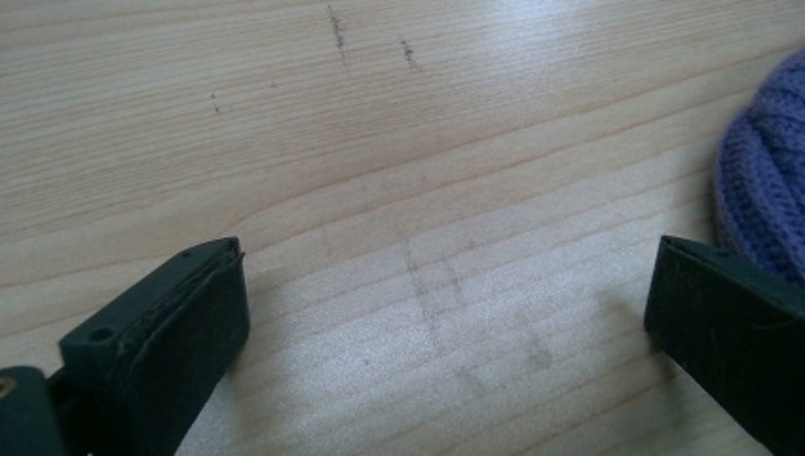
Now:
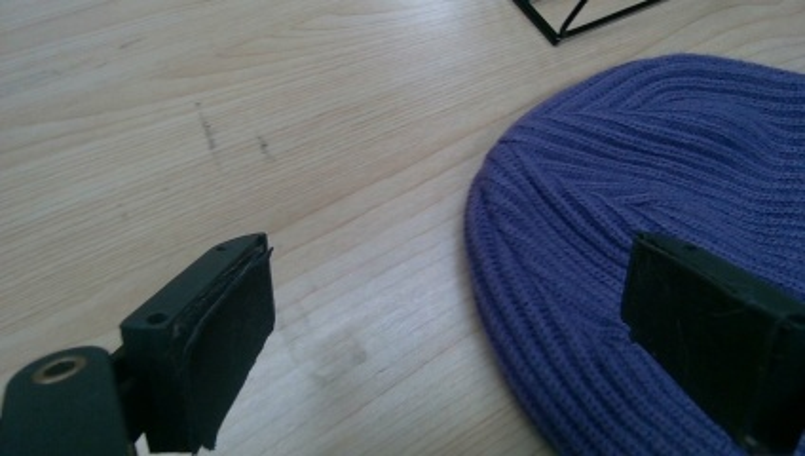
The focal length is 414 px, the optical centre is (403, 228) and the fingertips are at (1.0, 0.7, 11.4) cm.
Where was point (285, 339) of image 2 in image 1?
[424, 310]
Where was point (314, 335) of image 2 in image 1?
[468, 312]
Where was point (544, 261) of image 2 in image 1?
out of view
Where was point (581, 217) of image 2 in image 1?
out of view
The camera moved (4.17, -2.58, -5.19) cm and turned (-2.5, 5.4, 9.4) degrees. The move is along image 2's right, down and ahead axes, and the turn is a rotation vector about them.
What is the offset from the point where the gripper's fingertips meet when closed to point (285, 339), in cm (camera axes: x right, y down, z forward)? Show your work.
Match in image 1: (424, 310)
Lens distortion: small
Without the rotation = (424, 310) rotated by (2.5, -5.4, -9.4) degrees = (397, 290)
Shift in x = 397 - 285 = 112 px
Pixels from centre = 397 - 403 = -6 px
Depth = (focal length * move right - pixels from centre * move ahead) / shift = (414 * 4.17 - (-6) * (-5.19)) / 112 = (1726.38 - 31.14) / 112 = 1695.24 / 112 = 15.1 cm
Right of the camera = (x - centre x) * depth / focal length = (285 - 403) * 15.1 / 414 = -4.3 cm
Down from the camera = (y - centre y) * depth / focal length = (339 - 228) * 15.1 / 414 = 4.0 cm
Offset = (right, down, depth) - fingertips = (-4.3, 4.0, 15.1) - (1.0, 0.7, 11.4) = (-5.3, 3.3, 3.7) cm
Between the fingers? no
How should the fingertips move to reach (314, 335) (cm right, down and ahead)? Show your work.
Match in image 1: (468, 312)
Lens distortion: small
Without the rotation = (468, 312) rotated by (2.5, -5.4, -9.4) degrees = (439, 284)
Shift in x = 439 - 314 = 125 px
Pixels from centre = 439 - 403 = 36 px
Depth = (focal length * move right - pixels from centre * move ahead) / shift = (414 * 4.17 - 36 * (-5.19)) / 125 = (1726.38 - (-186.84)) / 125 = 1913.22 / 125 = 15.3 cm
Right of the camera = (x - centre x) * depth / focal length = (314 - 403) * 15.3 / 414 = -3.3 cm
Down from the camera = (y - centre y) * depth / focal length = (335 - 228) * 15.3 / 414 = 4.0 cm
Offset = (right, down, depth) - fingertips = (-3.3, 4.0, 15.3) - (1.0, 0.7, 11.4) = (-4.3, 3.3, 3.9) cm
Between the fingers? no
